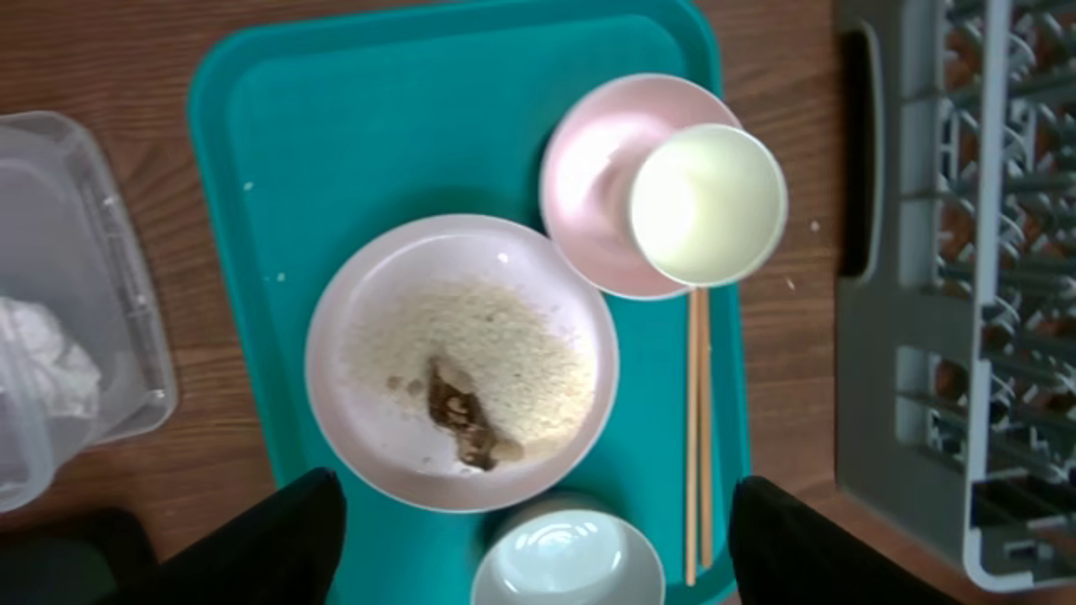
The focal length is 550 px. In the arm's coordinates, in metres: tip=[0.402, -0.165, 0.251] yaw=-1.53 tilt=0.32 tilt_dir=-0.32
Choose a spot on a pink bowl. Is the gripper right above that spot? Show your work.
Pink bowl: pixel (644, 106)
Going straight down, the gripper lands at: (492, 298)
Error right in the picture: about 0.085 m
Error up in the picture: about 0.111 m
Picture right, in the arm's axes = (cos(yaw), sin(yaw)) = (cos(-1.53), sin(-1.53)) = (0.041, -0.999)
Picture up, in the arm's axes = (-sin(yaw), cos(yaw)) = (0.999, 0.041)
Move = error right * picture right + error up * picture up = 0.085 * (0.041, -0.999) + 0.111 * (0.999, 0.041) = (0.114, -0.080) m
Goal = tip + move = (0.402, -0.165) + (0.114, -0.080) = (0.516, -0.245) m
Distance to move = sqrt(0.114^2 + (-0.080)^2) = 0.139 m
Lined up (within 0.02 m)? 0.139 >= 0.02, so no
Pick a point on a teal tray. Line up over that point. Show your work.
Teal tray: pixel (375, 116)
Going straight down, the gripper lands at: (492, 298)
Error right in the picture: about -0.067 m
Error up in the picture: about 0.107 m
Picture right, in the arm's axes = (cos(yaw), sin(yaw)) = (cos(-1.53), sin(-1.53)) = (0.041, -0.999)
Picture up, in the arm's axes = (-sin(yaw), cos(yaw)) = (0.999, 0.041)
Move = error right * picture right + error up * picture up = -0.067 * (0.041, -0.999) + 0.107 * (0.999, 0.041) = (0.104, 0.071) m
Goal = tip + move = (0.402, -0.165) + (0.104, 0.071) = (0.506, -0.094) m
Distance to move = sqrt(0.104^2 + 0.071^2) = 0.126 m
Lined up before the move (within 0.02 m)? 0.126 >= 0.02, so no
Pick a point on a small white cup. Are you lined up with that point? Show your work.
Small white cup: pixel (693, 242)
Going straight down, the gripper lands at: (492, 298)
Error right in the picture: about 0.102 m
Error up in the picture: about 0.037 m
Picture right, in the arm's axes = (cos(yaw), sin(yaw)) = (cos(-1.53), sin(-1.53)) = (0.041, -0.999)
Picture up, in the arm's axes = (-sin(yaw), cos(yaw)) = (0.999, 0.041)
Move = error right * picture right + error up * picture up = 0.102 * (0.041, -0.999) + 0.037 * (0.999, 0.041) = (0.041, -0.100) m
Goal = tip + move = (0.402, -0.165) + (0.041, -0.100) = (0.443, -0.265) m
Distance to move = sqrt(0.041^2 + (-0.100)^2) = 0.108 m
Lined up (within 0.02 m)? 0.108 >= 0.02, so no
